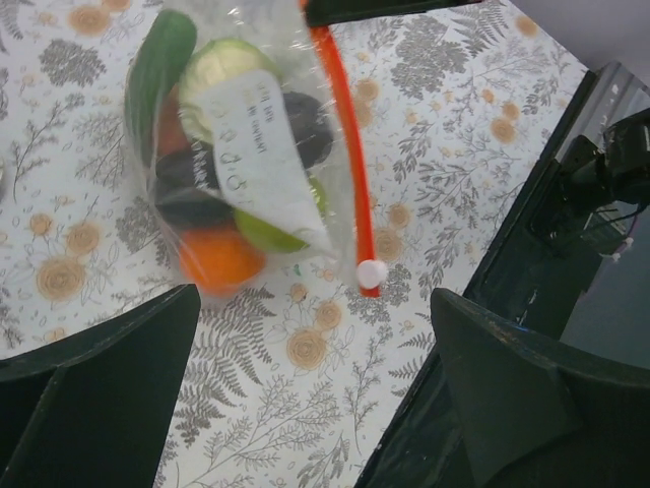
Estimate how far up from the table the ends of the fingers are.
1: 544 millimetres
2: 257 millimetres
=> 2
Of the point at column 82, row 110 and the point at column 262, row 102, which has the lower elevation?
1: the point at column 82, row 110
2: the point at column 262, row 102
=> 1
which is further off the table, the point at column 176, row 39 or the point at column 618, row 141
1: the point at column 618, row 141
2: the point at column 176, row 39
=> 2
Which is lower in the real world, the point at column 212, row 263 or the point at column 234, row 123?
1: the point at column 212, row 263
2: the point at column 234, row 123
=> 1
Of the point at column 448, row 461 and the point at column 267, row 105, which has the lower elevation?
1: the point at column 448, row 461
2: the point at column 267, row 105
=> 1
